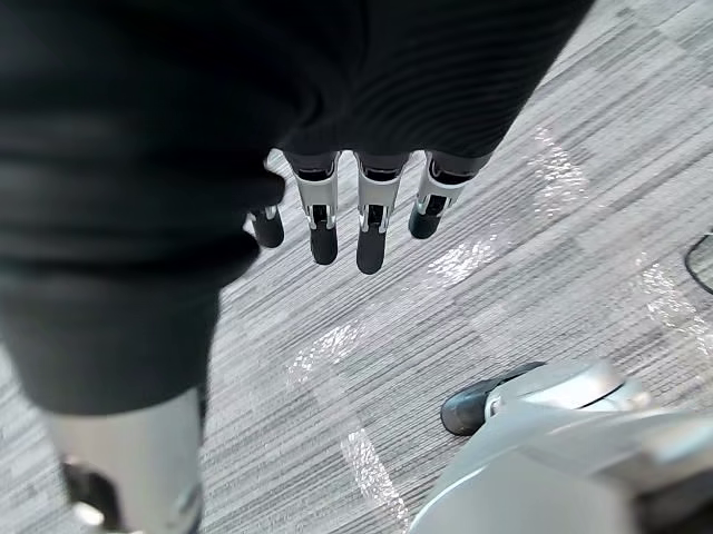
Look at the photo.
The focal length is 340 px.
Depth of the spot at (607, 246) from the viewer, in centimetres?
About 51.4 centimetres.

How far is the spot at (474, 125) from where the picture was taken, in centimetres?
About 7.5 centimetres.

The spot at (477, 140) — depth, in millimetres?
About 82 millimetres.

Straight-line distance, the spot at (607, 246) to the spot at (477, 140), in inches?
About 22.3 inches.

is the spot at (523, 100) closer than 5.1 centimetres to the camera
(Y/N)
N.

